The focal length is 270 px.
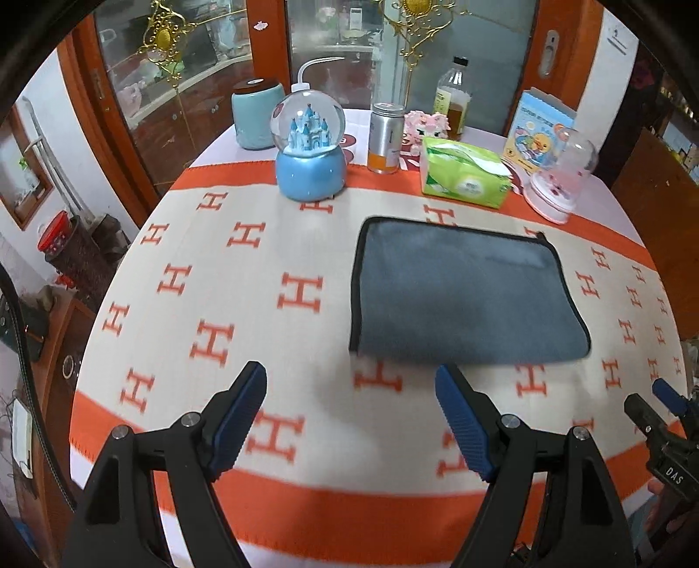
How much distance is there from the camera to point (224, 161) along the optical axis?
44.1 cm

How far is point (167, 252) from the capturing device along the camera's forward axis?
1.063ft

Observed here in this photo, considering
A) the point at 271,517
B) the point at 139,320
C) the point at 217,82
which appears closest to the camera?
the point at 271,517

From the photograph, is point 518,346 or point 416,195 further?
point 416,195

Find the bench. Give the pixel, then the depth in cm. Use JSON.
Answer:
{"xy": [209, 280], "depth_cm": 30.0}

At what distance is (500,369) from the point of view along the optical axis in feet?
0.814

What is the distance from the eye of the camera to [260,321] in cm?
27.4

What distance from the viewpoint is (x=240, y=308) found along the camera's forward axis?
282mm

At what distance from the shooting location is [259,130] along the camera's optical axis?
0.421 metres

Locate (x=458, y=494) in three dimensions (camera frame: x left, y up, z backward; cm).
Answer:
(-10.4, -18.5, -18.5)

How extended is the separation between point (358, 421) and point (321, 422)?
0.033 metres

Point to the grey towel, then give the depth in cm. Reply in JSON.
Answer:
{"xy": [463, 293], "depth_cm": 28.1}

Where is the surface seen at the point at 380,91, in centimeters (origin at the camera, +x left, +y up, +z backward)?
(-8.7, 55.2, -56.8)

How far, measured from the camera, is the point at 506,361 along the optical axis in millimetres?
241

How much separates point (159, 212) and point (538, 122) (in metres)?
0.761

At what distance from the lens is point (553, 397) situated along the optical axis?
227 millimetres

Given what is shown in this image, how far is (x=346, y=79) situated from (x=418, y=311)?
0.658m

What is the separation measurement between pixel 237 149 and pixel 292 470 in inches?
22.04

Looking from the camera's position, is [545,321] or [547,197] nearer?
[545,321]
